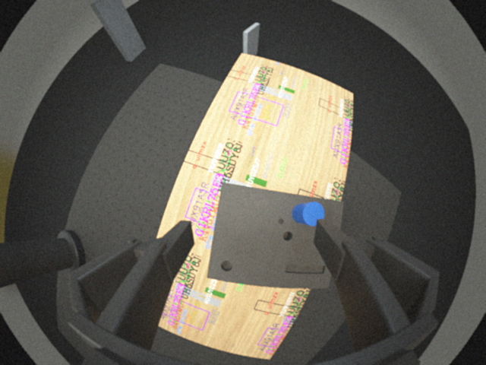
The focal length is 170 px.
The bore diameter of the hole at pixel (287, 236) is 9 millimetres.
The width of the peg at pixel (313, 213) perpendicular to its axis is 18 millimetres.
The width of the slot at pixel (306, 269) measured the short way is 8 millimetres.
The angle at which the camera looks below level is 80 degrees.
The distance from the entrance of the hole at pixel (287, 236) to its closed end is 15 millimetres.
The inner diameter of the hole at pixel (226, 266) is 10 millimetres.
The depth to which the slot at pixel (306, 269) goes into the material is 4 millimetres.
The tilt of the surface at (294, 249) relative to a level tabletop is 0 degrees.
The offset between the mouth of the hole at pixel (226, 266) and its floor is 7 millimetres.
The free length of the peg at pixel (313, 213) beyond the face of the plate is 28 millimetres.
